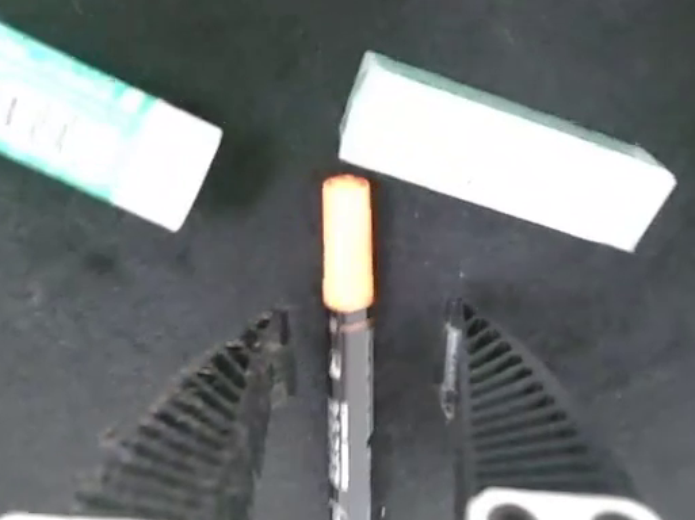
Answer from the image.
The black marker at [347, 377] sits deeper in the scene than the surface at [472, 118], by 2.6 cm.
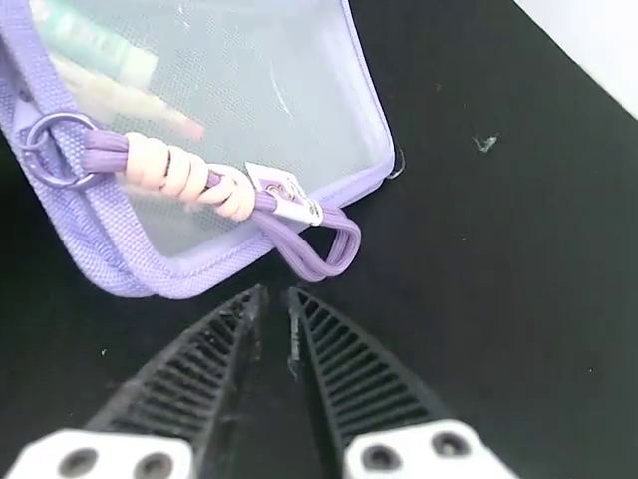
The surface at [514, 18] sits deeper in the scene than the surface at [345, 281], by 12.4 cm.
